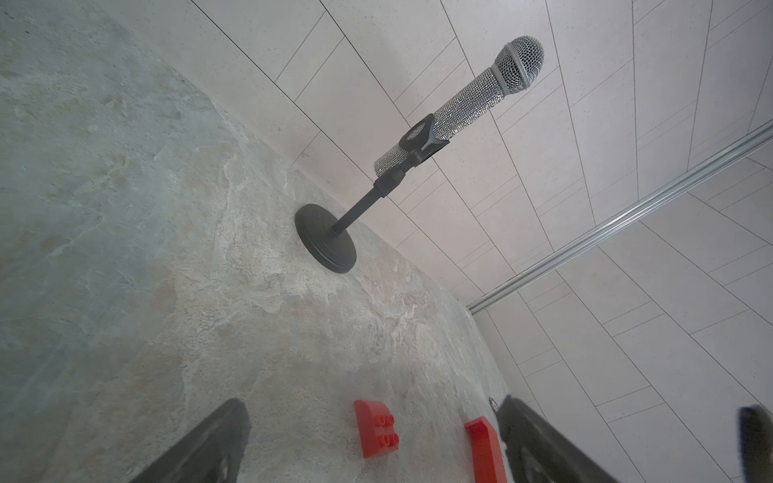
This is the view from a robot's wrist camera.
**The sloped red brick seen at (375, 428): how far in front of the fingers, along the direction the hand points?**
Roughly 89 millimetres

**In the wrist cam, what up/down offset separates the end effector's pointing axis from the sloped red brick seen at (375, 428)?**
154 millimetres down

